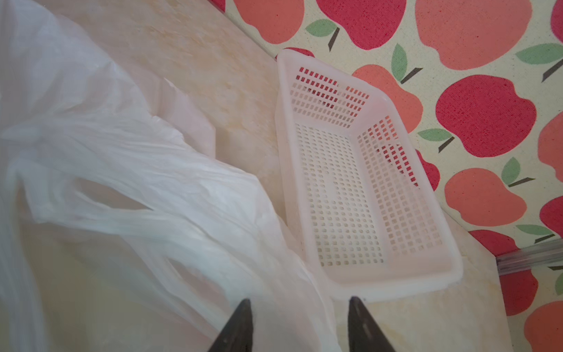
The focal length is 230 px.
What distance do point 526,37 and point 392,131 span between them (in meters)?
0.250

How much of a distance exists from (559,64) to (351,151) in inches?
14.51

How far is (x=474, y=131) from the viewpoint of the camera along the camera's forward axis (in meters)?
0.472

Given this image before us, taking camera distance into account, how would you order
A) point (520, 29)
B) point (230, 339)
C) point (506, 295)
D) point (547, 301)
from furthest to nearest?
point (506, 295)
point (547, 301)
point (520, 29)
point (230, 339)

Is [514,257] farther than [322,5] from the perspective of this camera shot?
Yes

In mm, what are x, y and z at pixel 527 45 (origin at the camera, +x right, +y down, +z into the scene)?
(420, -209, 366)

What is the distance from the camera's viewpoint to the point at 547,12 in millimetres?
335

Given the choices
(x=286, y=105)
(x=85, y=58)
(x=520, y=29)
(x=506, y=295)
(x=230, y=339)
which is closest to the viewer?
(x=230, y=339)

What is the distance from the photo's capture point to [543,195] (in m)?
0.475

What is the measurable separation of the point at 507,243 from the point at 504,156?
26.2cm

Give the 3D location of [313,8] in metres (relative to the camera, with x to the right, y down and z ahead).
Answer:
(0.069, -0.328, 0.484)

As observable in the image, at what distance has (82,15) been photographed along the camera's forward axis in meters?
0.369

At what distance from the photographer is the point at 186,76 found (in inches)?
15.85

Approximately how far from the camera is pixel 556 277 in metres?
0.492

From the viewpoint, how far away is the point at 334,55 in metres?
0.517

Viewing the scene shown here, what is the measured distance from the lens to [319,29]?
19.77 inches

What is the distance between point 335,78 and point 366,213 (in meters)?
0.241

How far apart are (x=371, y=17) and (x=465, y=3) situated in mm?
156

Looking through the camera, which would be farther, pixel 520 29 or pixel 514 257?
pixel 514 257

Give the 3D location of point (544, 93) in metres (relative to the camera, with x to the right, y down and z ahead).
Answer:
(0.479, -0.141, 0.387)

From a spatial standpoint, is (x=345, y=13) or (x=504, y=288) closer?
(x=345, y=13)

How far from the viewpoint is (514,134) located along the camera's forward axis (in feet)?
1.450

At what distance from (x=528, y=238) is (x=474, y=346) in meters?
0.351
